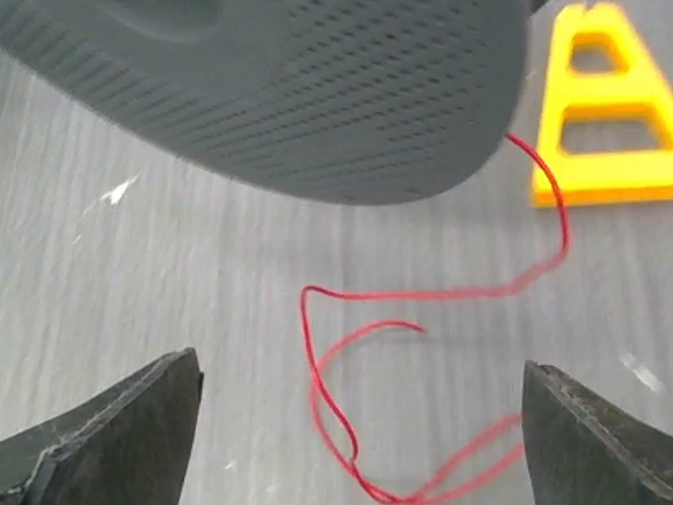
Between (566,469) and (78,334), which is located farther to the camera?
(78,334)

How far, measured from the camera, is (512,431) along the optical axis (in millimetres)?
331

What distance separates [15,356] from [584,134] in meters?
0.329

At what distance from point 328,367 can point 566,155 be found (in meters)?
0.180

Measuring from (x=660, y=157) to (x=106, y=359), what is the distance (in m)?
0.308

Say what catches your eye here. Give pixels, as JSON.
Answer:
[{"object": "spool", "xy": [280, 10]}]

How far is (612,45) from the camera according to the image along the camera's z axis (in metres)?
0.415

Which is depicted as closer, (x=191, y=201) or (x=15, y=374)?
(x=15, y=374)

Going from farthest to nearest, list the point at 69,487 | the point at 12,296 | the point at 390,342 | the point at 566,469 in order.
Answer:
the point at 12,296 → the point at 390,342 → the point at 566,469 → the point at 69,487

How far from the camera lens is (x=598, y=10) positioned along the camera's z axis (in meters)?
0.420

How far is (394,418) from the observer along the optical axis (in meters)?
0.338

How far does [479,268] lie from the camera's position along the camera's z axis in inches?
14.58

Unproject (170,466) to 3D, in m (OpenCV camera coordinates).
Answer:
(-0.030, 0.039, 0.130)

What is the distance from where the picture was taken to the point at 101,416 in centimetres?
10.5

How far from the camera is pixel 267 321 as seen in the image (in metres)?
0.365

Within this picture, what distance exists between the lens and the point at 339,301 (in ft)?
1.205

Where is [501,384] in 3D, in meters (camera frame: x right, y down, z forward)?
(0.081, 0.064, 0.342)

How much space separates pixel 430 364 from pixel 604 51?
0.735 ft
